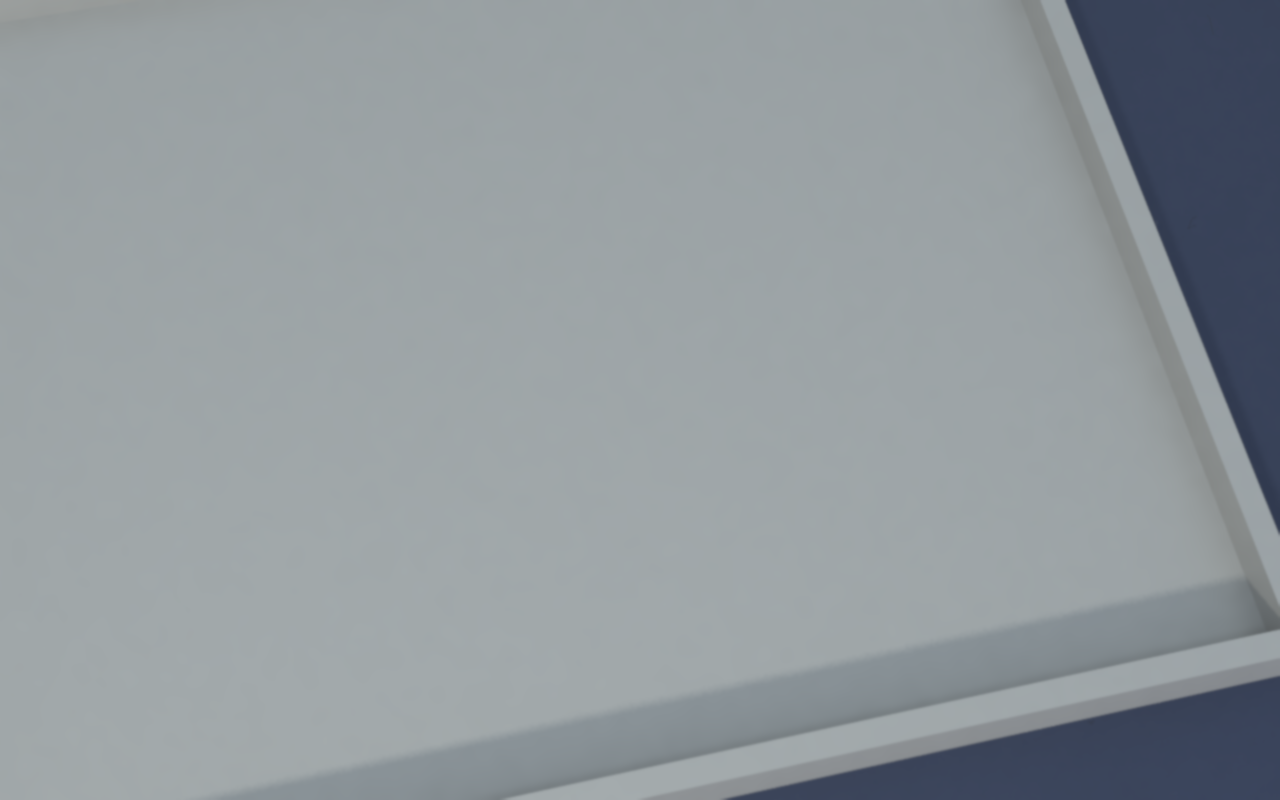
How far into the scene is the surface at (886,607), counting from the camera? Around 36.1cm.
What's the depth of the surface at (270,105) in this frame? The depth is 40.2cm.
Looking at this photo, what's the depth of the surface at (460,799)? Somewhere near 34.2cm.
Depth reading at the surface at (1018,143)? It's roughly 40.6cm from the lens.
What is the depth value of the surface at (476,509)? Close to 36.6cm.
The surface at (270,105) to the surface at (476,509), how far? About 9.5cm.
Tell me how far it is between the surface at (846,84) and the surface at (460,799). About 16.2cm, straight-line.
